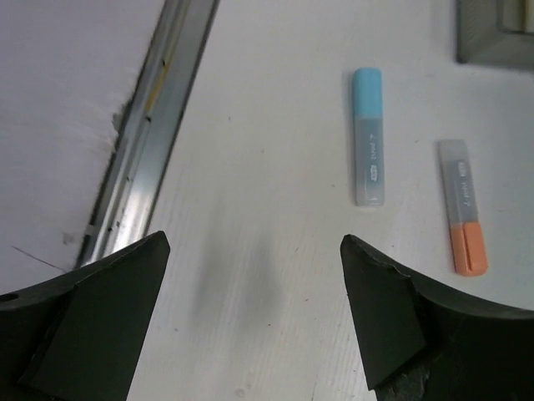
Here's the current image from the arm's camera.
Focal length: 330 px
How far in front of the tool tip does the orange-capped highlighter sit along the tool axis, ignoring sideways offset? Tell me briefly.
Looks like 74 mm.
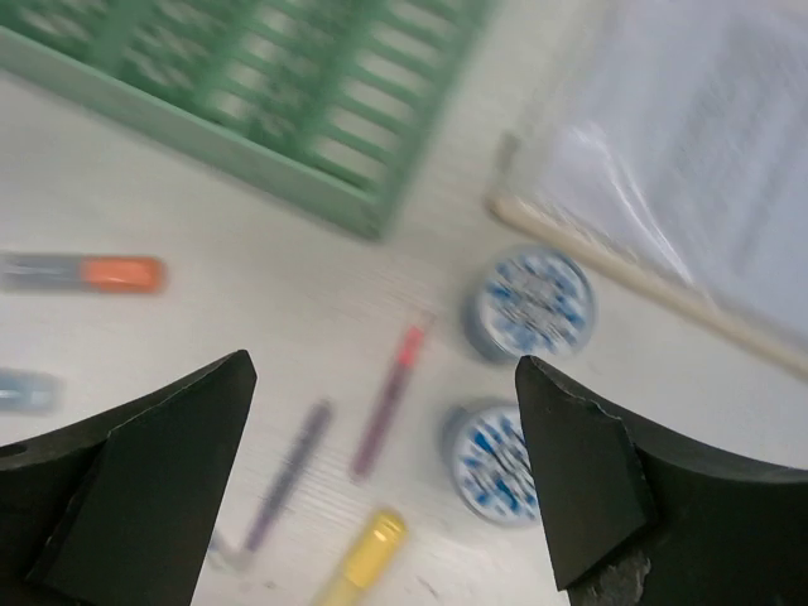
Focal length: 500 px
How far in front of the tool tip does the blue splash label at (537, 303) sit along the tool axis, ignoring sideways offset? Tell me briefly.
Looks like 90 mm.
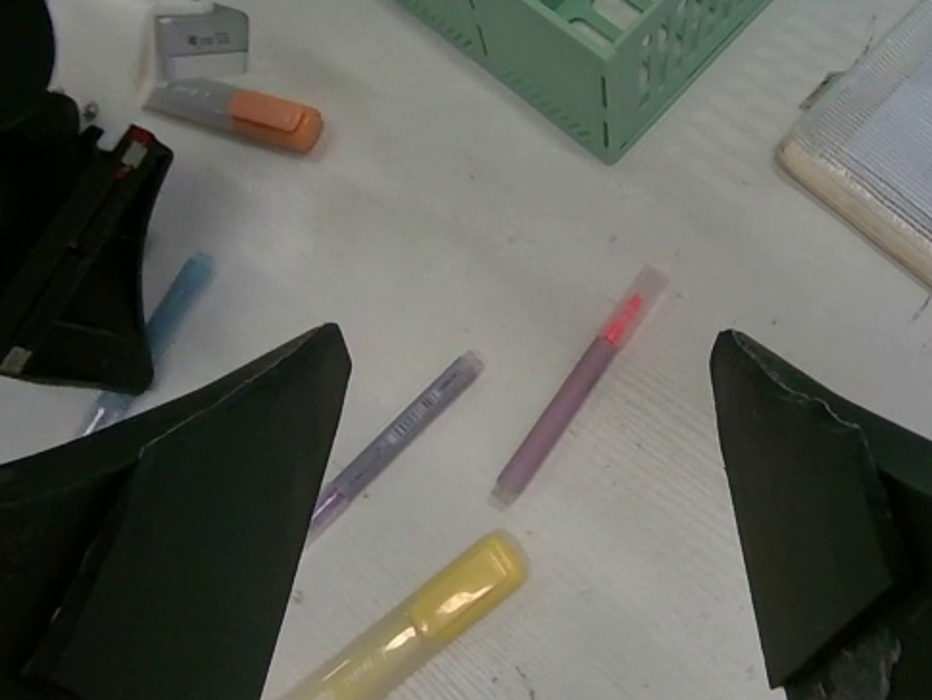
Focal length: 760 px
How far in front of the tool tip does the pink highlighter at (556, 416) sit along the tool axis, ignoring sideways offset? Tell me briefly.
Looks like 73 mm.
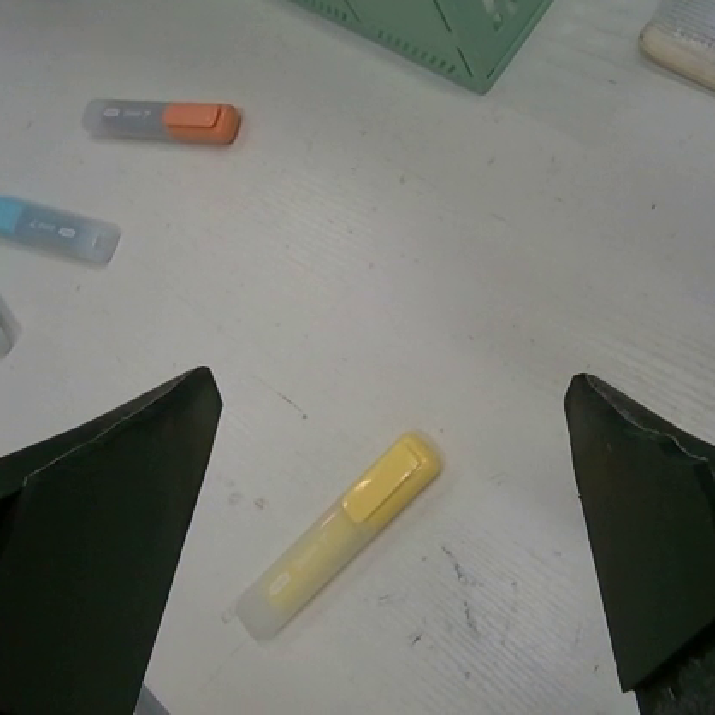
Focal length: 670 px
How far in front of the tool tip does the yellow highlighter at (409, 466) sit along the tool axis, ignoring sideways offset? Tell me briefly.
Looks like 54 mm.
